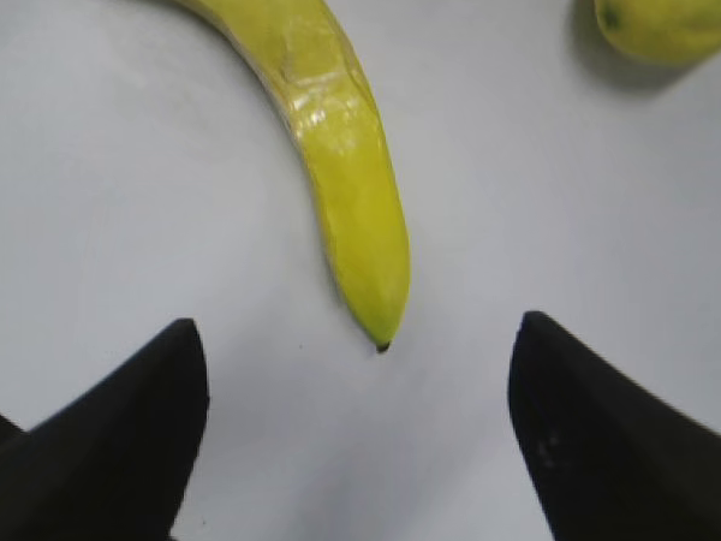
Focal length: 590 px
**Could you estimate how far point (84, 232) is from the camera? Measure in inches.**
8.7 in

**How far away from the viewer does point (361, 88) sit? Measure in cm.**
20.1 cm

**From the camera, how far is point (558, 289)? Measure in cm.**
25.9 cm

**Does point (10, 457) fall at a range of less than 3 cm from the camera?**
no

